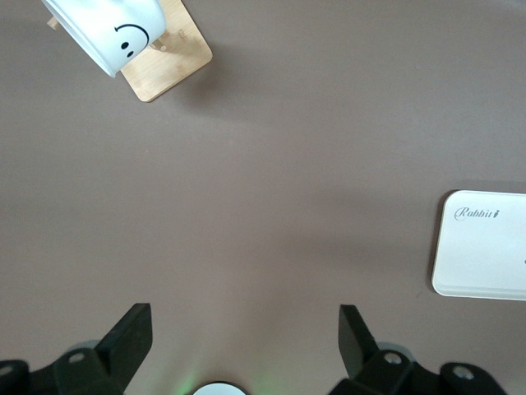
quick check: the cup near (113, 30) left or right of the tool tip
left
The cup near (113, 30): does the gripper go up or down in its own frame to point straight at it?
up
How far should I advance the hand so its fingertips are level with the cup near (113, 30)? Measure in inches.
6.5 inches
